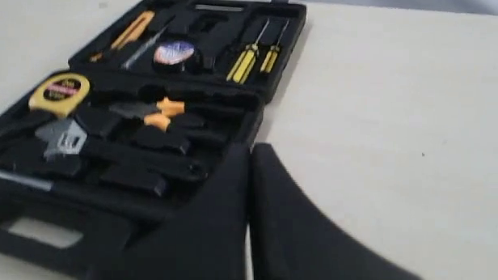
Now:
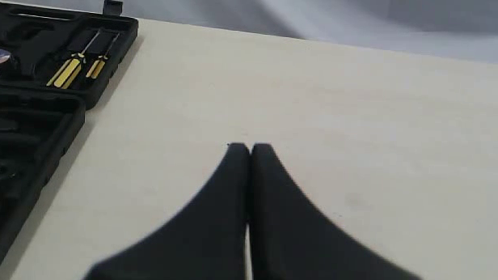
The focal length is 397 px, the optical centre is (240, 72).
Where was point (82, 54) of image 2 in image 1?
[256, 45]
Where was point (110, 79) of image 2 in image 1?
[283, 72]
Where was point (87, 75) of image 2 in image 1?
[262, 68]
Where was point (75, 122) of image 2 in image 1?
[256, 120]
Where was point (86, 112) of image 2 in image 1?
[264, 109]
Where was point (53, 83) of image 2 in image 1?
[232, 78]
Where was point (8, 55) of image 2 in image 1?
[192, 48]
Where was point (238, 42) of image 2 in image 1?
[423, 25]
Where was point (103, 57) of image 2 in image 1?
[275, 47]
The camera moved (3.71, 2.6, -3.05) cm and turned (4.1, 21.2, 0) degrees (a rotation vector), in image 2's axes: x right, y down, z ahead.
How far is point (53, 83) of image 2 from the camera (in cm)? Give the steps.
In image 1: (232, 78)
Lens distortion: small
Without the rotation = (232, 78) rotated by (-4.1, -21.2, 0) degrees = (76, 108)
Disparity in y = 108 - 83 = 25 px
Pixels from centre = 108 - 72 = 36 px
Depth = (focal length × move down - pixels from centre × move ahead) / disparity = (397 × 2.6 - 36 × (-3.05)) / 25 = (1032.2 - (-109.8)) / 25 = 1142 / 25 = 45.7 cm
